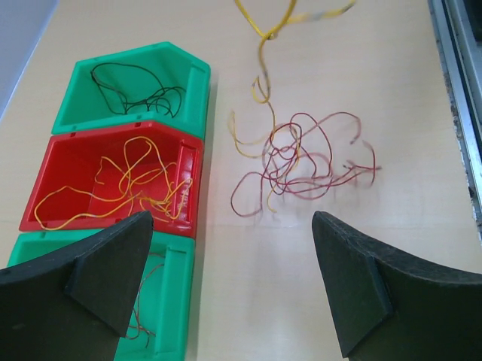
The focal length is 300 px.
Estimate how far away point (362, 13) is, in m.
0.411
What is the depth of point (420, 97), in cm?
33.7
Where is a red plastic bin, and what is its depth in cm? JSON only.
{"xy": [71, 163], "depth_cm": 36.8}
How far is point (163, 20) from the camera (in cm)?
52.3
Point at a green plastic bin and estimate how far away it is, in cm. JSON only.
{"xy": [87, 108], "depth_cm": 40.2}
